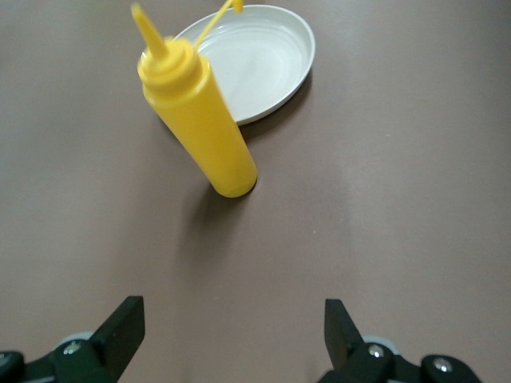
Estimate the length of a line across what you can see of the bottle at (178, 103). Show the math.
Actual size: about 4.2 cm
Edge pixels: (157, 113), (217, 86)
Size in pixels = sqrt((217 - 157)^2 + (113 - 86)^2) = 66 px
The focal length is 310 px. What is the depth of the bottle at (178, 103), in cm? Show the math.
Depth = focal length * actual size / size in pixels = 310 * 4.2 / 66 = 19.7 cm
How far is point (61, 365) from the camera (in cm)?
9.6
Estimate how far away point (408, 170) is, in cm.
27.7
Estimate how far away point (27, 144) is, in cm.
40.9
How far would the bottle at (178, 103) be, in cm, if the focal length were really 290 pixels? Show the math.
Depth = focal length * actual size / size in pixels = 290 * 4.2 / 66 = 18.5 cm
